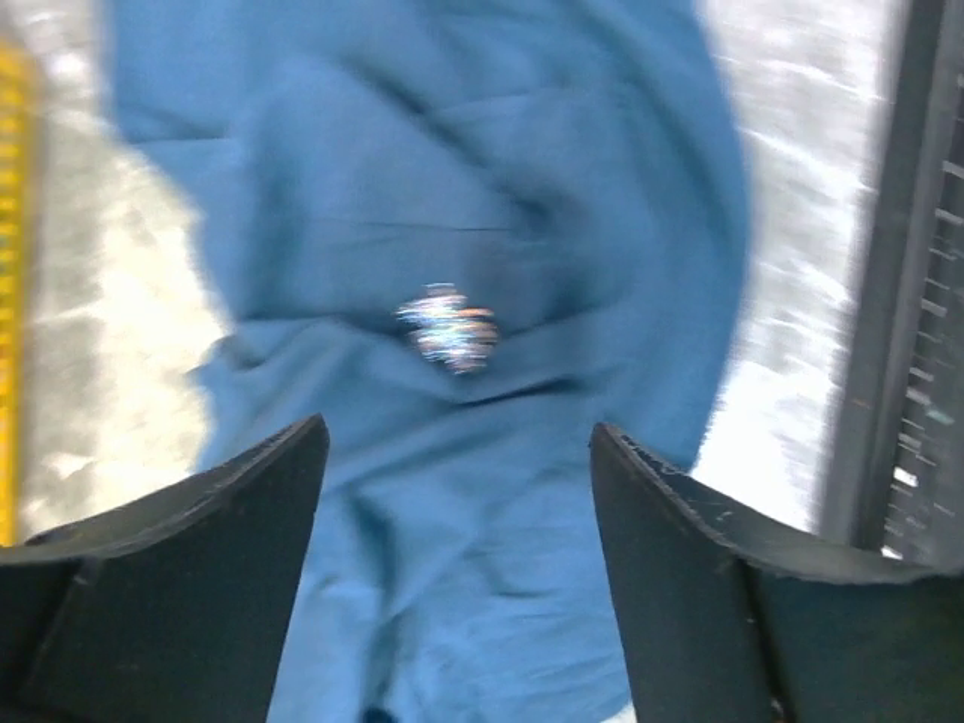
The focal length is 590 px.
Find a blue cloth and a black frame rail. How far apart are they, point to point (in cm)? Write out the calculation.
Blue cloth: pixel (533, 154), depth ≈ 27.0 cm
Black frame rail: pixel (895, 473), depth ≈ 27.8 cm
Gap in the image plane ≈ 22.9 cm
Depth gap = 27.8 - 27.0 = 0.8 cm
Total distance = sqrt(gap in the image plane^2 + depth gap^2) = sqrt(22.9^2 + 0.8^2) = 22.9 cm
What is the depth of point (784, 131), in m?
0.276
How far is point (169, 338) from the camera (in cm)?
33.6
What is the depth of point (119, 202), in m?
0.336
